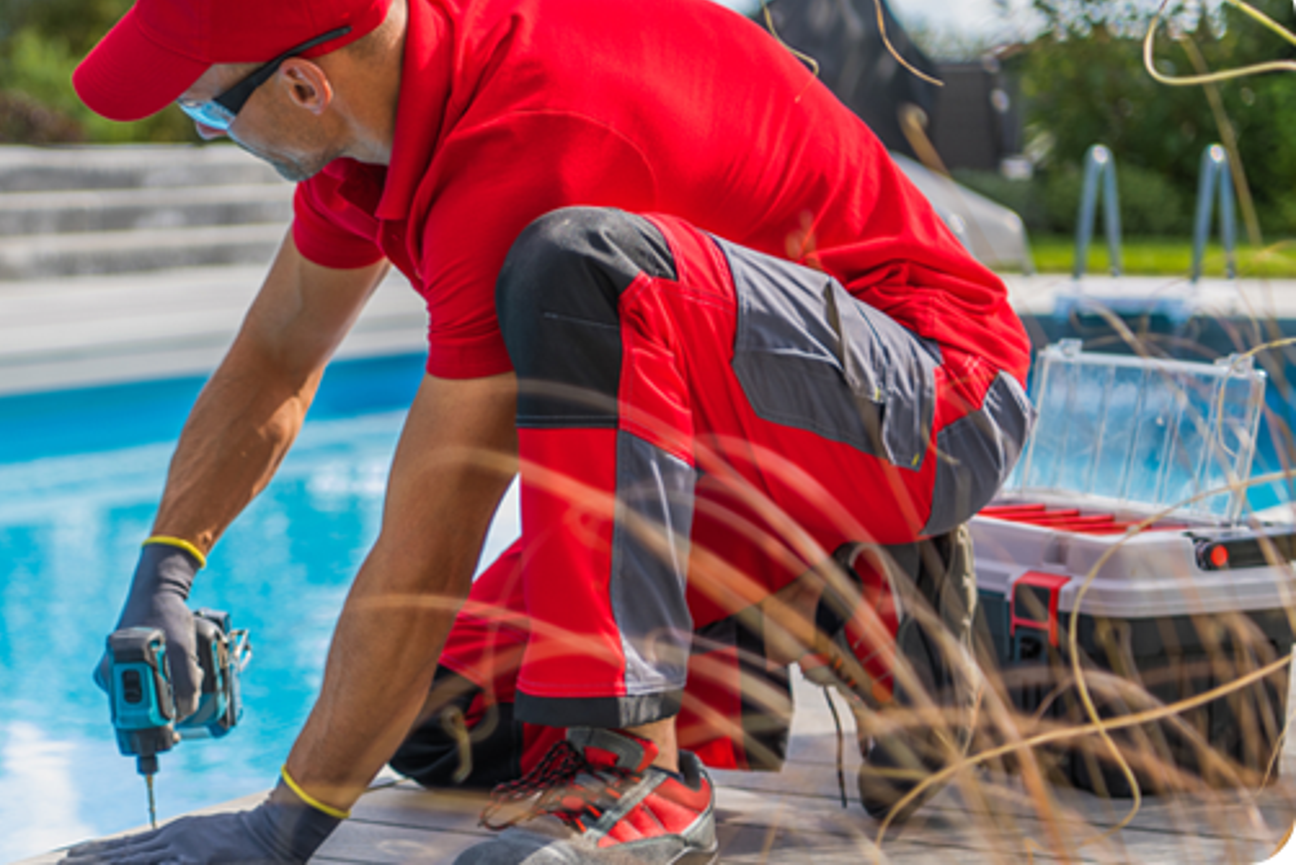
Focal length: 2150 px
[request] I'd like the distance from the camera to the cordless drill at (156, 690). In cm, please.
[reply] 185
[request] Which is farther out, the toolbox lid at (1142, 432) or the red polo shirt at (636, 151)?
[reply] toolbox lid
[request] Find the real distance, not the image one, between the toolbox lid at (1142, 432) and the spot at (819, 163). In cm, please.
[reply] 54
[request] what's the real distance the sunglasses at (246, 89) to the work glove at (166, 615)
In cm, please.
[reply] 48
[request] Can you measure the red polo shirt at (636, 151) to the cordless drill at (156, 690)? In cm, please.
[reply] 62
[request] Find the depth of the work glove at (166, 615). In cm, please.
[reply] 193
